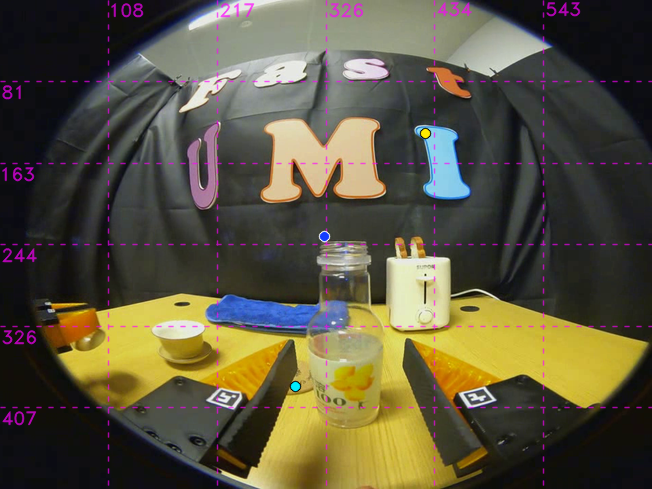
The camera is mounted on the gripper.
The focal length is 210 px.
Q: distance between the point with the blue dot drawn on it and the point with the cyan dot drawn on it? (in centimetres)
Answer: 44.9
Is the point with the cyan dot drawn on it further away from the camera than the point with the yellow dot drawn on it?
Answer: No
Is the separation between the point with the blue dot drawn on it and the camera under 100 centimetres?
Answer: Yes
